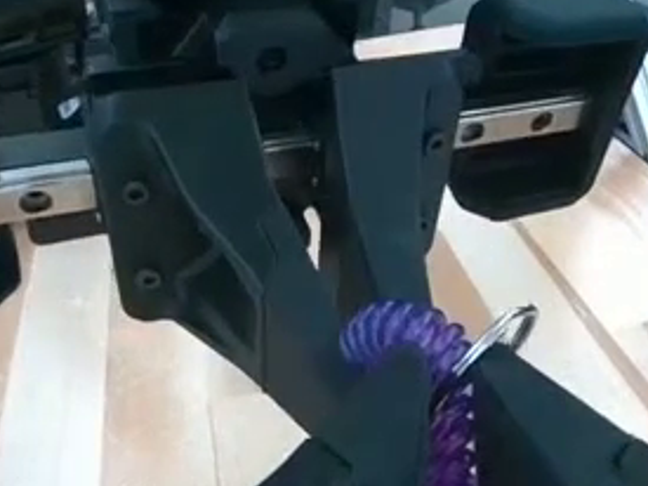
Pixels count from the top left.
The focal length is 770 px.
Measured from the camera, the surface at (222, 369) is 0.346 m away.
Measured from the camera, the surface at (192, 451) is 0.308 m away.
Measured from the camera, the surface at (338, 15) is 0.172 m away.
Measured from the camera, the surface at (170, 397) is 0.336 m away.
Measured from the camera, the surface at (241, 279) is 0.139 m away.
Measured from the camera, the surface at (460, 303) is 0.364 m away.
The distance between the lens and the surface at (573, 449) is 0.071 m.
